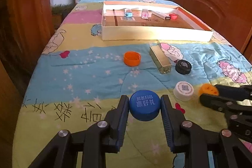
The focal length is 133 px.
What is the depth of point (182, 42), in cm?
31.5
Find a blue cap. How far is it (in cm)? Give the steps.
Pixel: (144, 105)
Edge pixels: (144, 89), (144, 121)
Span in pixels = 121 - 89 = 32 px
Actual span ≈ 2.9 cm
Distance = focal length · actual span / span in pixels = 133 · 2.9 / 32 = 12.1 cm
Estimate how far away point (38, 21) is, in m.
0.197
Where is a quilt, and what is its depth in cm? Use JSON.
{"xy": [82, 69], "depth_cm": 19.7}
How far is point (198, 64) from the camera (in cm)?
25.8
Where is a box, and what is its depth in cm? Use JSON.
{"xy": [152, 36], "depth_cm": 29.9}
